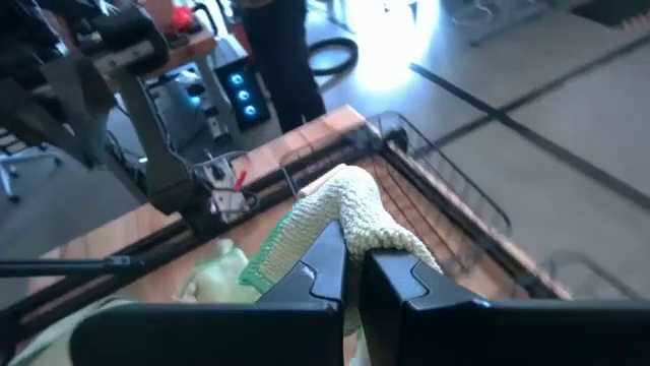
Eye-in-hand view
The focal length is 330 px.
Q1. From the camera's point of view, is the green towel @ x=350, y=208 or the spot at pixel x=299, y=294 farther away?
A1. green towel @ x=350, y=208

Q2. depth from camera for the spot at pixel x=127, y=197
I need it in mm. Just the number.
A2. 2119

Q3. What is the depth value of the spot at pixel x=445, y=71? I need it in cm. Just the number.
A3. 235.3

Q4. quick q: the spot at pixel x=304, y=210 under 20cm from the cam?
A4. yes

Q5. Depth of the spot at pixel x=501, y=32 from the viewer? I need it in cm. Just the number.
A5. 256.7

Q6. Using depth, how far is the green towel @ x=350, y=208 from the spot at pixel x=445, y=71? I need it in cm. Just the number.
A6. 254.2

